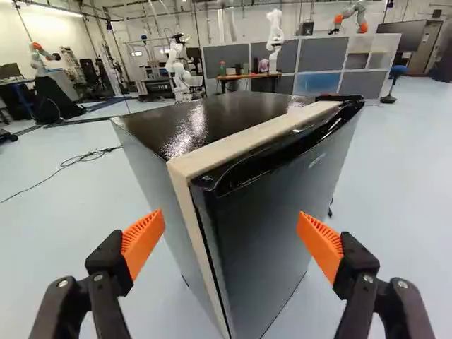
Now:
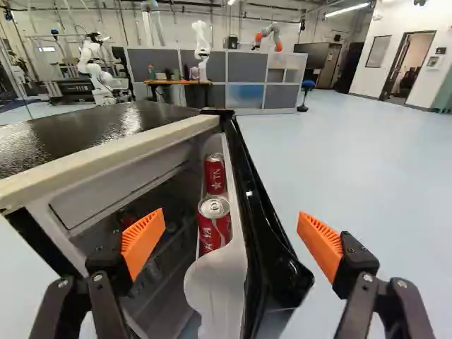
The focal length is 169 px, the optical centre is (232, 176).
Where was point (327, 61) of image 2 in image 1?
[421, 43]
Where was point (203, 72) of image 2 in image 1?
[273, 63]
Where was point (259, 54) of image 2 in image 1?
[338, 38]
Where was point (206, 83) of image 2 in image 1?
[275, 75]
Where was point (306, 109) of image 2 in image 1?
[393, 100]
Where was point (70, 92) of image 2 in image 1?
[153, 90]
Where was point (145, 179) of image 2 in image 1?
hidden
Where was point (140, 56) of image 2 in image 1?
[214, 53]
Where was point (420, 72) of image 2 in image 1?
out of view
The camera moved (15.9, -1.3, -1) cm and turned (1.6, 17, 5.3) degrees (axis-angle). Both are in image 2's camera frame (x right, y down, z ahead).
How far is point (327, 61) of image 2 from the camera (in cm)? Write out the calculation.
In image 1: (421, 43)
Lens distortion: too large to triangulate
Depth ≈ 784.5 cm
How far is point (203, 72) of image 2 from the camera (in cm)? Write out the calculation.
In image 1: (273, 63)
Lens distortion: small
Without the rotation = (273, 63) rotated by (-1.6, -17, -5.3) degrees = (212, 71)
Parallax in x = 212 − 203 = 9 px, too small to triangulate
Depth ≈ 280.4 cm
